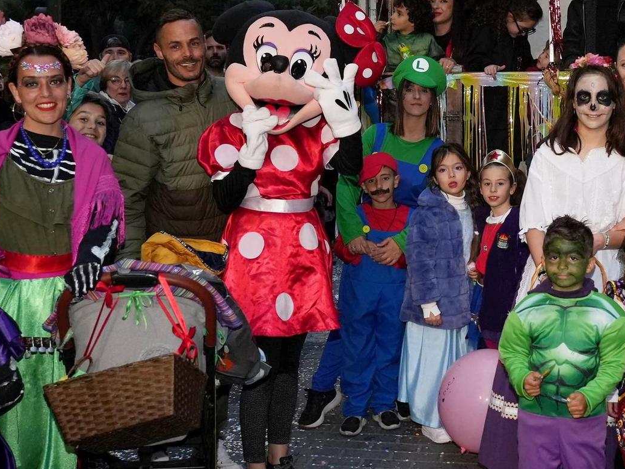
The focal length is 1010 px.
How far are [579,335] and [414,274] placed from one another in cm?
171

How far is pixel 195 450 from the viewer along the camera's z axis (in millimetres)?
4730

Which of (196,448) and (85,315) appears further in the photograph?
(196,448)

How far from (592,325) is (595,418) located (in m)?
0.38

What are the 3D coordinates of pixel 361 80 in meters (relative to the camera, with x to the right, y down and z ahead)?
(0.24, -0.74, 4.84)

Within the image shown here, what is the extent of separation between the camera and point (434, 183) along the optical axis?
17.9 feet

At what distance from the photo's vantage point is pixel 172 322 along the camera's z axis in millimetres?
3709

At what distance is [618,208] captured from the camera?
4446mm

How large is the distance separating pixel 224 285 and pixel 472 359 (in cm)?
180

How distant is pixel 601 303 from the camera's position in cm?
379

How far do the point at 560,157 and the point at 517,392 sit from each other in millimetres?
1268

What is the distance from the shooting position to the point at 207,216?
15.8 feet

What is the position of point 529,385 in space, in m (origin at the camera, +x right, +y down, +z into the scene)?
(0.80, 0.55, 3.70)

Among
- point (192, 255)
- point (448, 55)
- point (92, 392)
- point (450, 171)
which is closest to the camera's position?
point (92, 392)

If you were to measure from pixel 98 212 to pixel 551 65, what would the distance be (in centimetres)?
351

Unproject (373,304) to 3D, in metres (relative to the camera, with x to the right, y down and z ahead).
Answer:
(0.35, 0.40, 5.72)

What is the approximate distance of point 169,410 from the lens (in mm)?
3321

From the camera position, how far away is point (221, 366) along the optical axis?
13.2 ft

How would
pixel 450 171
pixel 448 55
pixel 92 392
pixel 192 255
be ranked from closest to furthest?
1. pixel 92 392
2. pixel 192 255
3. pixel 450 171
4. pixel 448 55

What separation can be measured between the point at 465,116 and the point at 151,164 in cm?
278

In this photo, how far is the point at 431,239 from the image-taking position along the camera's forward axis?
534cm

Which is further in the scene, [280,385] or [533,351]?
[280,385]
